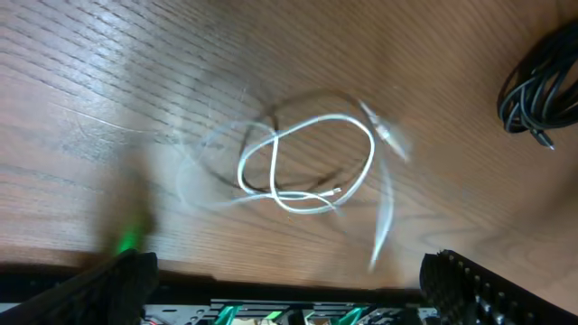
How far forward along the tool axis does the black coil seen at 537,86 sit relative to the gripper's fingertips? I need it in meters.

Approx. 0.154 m.

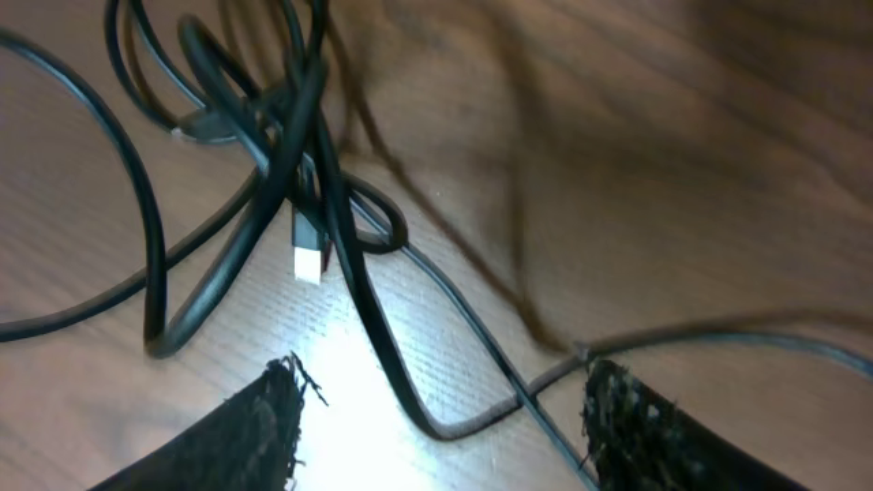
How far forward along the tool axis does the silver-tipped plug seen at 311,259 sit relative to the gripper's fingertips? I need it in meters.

Approx. 0.097 m.

